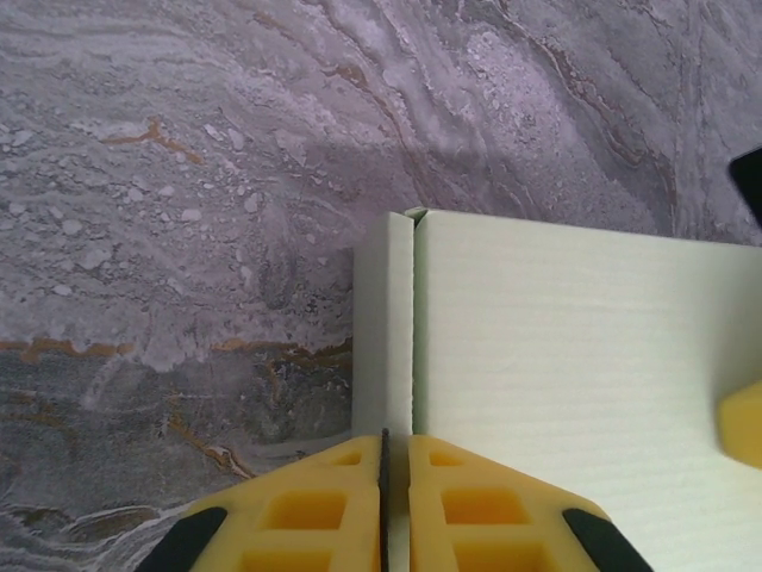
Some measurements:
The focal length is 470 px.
If the end effector travels 0.009 m straight along where it's pointed, does it stop short of the box at (573, 354)? Return a boolean. -> True
Does the hand's line of travel pass the box at (573, 354) at a distance of 0.02 m or less? Return a boolean. -> False
